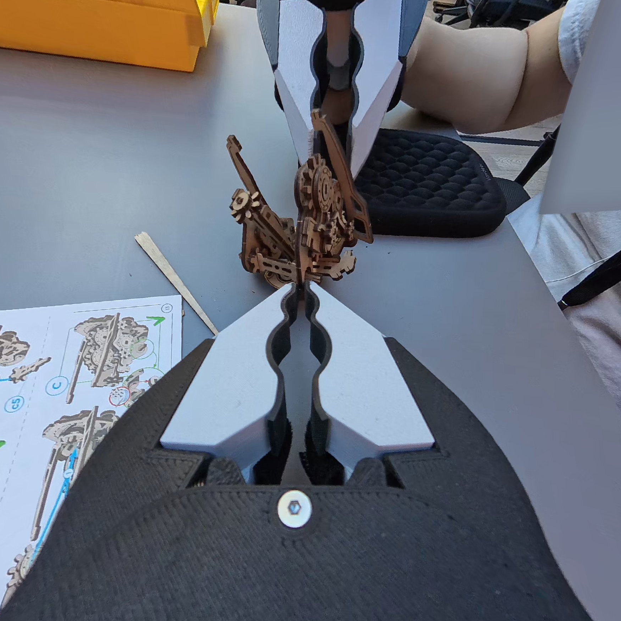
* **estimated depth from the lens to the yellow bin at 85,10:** 26.1 cm.
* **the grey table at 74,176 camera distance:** 21.5 cm.
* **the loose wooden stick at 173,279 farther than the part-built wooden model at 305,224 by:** 4.9 cm.
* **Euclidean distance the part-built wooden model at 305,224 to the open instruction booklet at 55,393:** 15.2 cm.
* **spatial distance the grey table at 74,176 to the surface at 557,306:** 38.6 cm.
